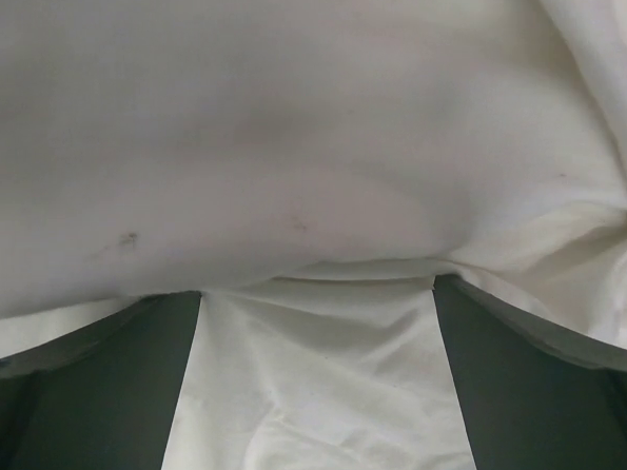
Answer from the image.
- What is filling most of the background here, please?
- Pale, wrinkled cloth
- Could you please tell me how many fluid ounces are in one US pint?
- 16 fluid ounces
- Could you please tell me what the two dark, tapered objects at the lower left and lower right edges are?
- They appear to be the fingers of the gripper.
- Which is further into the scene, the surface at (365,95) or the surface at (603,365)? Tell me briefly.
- That would be the surface at (365,95).
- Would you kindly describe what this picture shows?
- A close-up view of pale, creased fabric with a few small dark marks on it, seen between two dark gripper fingers.
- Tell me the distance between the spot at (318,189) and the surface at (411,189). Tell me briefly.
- About 1.2 inches, straight-line.
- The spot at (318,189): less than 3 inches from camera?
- No
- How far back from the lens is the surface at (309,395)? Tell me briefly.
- Looks like 6.9 inches.
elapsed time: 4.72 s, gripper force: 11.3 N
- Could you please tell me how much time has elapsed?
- The elapsed time is 4.72 s.
